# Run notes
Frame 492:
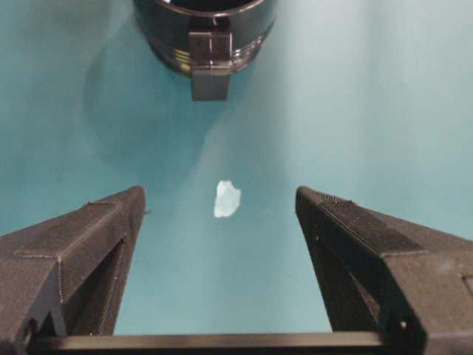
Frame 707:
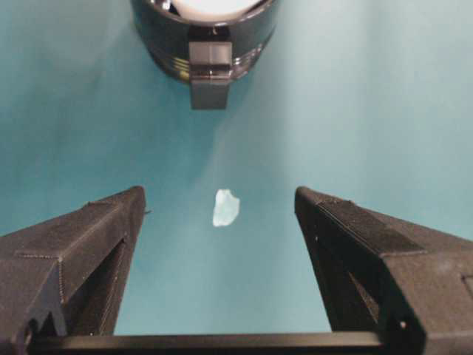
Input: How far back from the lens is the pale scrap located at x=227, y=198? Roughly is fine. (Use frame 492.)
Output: Maybe 23 cm.
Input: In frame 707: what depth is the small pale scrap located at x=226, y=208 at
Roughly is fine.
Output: Roughly 23 cm.
